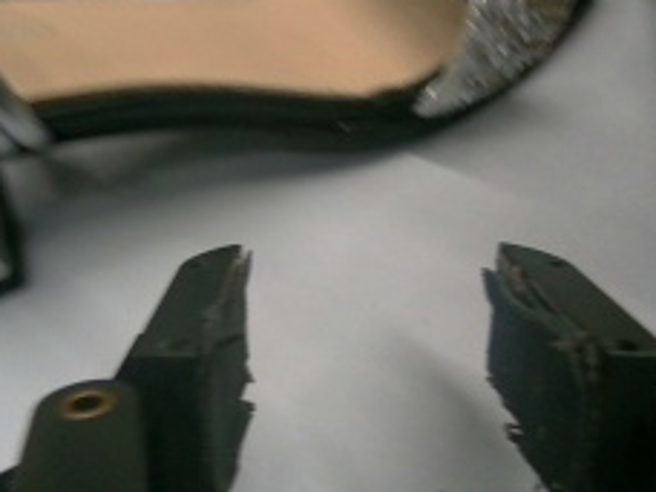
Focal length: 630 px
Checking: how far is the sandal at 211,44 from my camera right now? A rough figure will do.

6 inches

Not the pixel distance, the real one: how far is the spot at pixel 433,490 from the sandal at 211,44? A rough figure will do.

4 inches

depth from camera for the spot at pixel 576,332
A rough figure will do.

3 inches

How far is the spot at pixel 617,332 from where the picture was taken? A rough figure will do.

3 inches

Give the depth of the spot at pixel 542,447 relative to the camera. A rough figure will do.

3 inches

